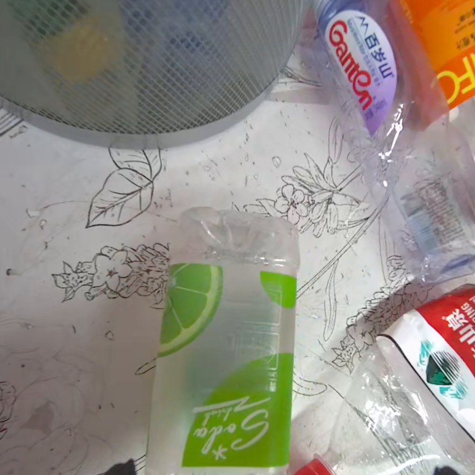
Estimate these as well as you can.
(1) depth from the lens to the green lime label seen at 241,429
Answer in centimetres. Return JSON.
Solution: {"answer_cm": 13.4}
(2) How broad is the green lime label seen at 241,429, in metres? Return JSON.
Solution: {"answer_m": 0.038}
